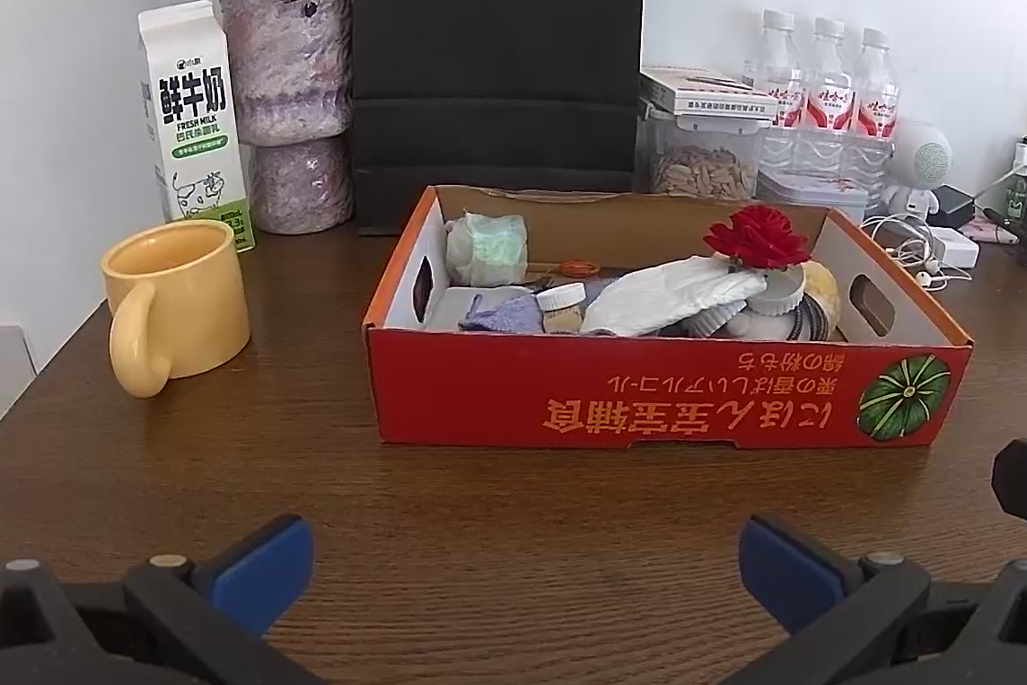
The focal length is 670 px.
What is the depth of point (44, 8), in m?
0.561
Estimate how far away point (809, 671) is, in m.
0.065
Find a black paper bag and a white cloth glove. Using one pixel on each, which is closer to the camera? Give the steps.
Black paper bag: pixel (500, 43), depth ≈ 53.9 cm
White cloth glove: pixel (666, 294), depth ≈ 37.6 cm
Compare the depths: 37.6 < 53.9
Answer: white cloth glove
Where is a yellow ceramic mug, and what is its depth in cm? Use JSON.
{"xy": [181, 308], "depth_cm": 37.8}
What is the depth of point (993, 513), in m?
0.301
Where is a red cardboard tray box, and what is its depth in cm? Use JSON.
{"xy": [657, 398], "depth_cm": 33.1}
